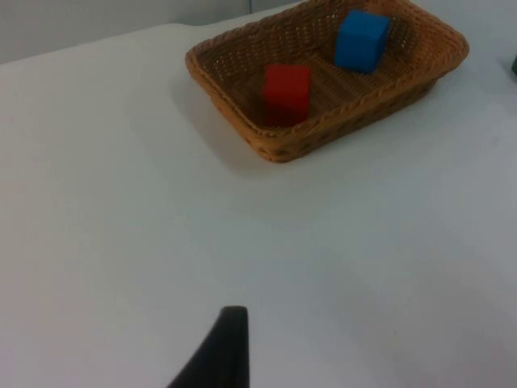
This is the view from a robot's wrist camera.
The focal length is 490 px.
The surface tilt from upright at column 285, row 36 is 17 degrees.
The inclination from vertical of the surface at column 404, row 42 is 17 degrees.
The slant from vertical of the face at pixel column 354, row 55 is 3 degrees.
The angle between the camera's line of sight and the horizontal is 49 degrees.
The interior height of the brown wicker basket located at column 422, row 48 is 0.05 m.
